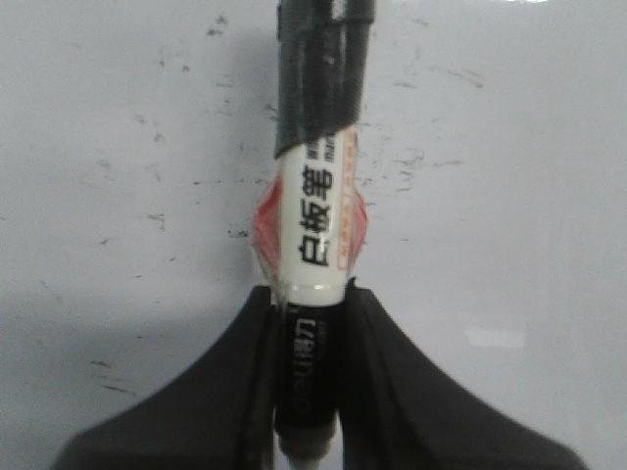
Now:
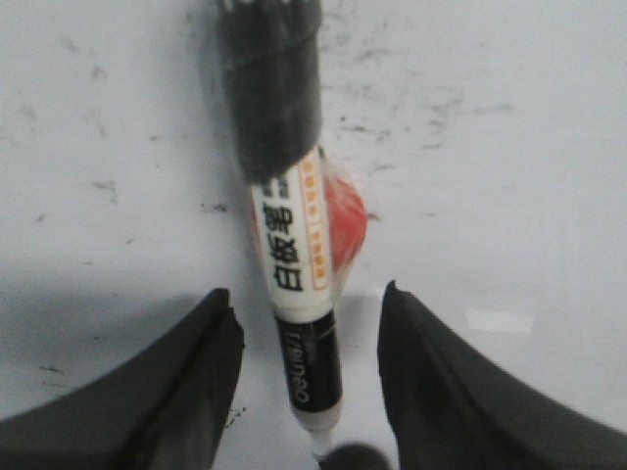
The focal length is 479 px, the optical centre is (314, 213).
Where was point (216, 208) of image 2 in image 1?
[240, 233]
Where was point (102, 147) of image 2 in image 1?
[157, 189]
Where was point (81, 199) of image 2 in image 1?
[138, 227]
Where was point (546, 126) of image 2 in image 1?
[486, 176]
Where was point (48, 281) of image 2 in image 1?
[106, 291]
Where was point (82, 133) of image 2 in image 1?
[143, 179]
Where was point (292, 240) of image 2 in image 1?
moved
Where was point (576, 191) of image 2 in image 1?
[512, 224]
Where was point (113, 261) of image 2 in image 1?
[158, 276]
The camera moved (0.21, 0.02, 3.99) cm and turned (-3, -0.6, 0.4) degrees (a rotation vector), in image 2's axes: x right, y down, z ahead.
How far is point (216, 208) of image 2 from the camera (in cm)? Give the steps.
Same point in image 1: (240, 233)
Lens distortion: small
With the camera's turn undone = (240, 233) rotated by (3, 0.6, -0.4) degrees = (245, 208)
Parallax in x = 245 − 216 = 29 px
Pixels from centre = 245 − 314 = -69 px
Depth = (focal length × move right − pixels from centre × move ahead) ÷ parallax = (479 × 0.21 − (-69) × 3.99) ÷ 29 = (100.59 − (-275.31)) ÷ 29 = 375.9 ÷ 29 = 13.0 cm
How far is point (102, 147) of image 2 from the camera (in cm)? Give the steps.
Same point in image 1: (157, 189)
Lens distortion: small
With the camera's turn undone = (157, 189) rotated by (3, 0.6, -0.4) degrees = (162, 165)
Parallax in x = 162 − 102 = 60 px
Pixels from centre = 162 − 314 = -152 px
Depth = (focal length × move right − pixels from centre × move ahead) ÷ parallax = (479 × 0.21 − (-152) × 3.99) ÷ 60 = (100.59 − (-606.48)) ÷ 60 = 707.07 ÷ 60 = 11.8 cm
